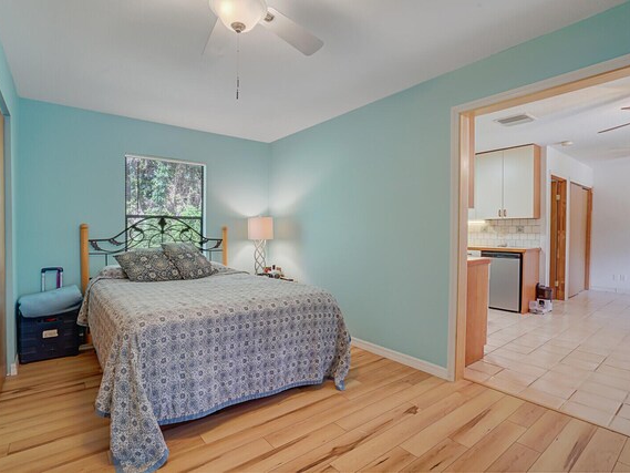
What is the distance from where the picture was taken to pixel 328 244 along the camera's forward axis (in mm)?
4083

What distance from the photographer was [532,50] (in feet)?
7.65

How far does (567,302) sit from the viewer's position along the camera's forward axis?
5.57m

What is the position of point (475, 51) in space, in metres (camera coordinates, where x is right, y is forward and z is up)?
(1.14, 2.48, 1.32)

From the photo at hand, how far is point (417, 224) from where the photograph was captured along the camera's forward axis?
305cm

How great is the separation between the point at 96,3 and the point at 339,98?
203cm

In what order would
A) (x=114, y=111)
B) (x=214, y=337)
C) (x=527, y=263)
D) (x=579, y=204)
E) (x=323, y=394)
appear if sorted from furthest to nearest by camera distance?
(x=579, y=204) → (x=527, y=263) → (x=114, y=111) → (x=323, y=394) → (x=214, y=337)

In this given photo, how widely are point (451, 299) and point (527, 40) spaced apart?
1.90 metres

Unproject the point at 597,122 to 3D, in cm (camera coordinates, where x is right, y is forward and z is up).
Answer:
(319, 395, 129)

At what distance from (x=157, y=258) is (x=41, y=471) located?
1.97 metres

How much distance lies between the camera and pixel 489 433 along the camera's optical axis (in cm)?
205

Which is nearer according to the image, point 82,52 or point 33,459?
point 33,459

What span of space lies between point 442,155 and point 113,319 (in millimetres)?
2652

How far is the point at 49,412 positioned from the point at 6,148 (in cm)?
197

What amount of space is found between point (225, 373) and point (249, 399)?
270 millimetres

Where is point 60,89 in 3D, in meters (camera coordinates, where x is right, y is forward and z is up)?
(-2.27, 3.10, 1.31)

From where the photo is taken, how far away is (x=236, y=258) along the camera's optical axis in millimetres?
4721

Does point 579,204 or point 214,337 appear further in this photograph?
point 579,204

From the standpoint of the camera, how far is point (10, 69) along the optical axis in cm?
272

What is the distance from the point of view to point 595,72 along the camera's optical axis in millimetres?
2055

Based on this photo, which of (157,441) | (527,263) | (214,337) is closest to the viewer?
(157,441)

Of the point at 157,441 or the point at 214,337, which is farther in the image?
the point at 214,337

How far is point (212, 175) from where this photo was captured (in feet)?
14.7
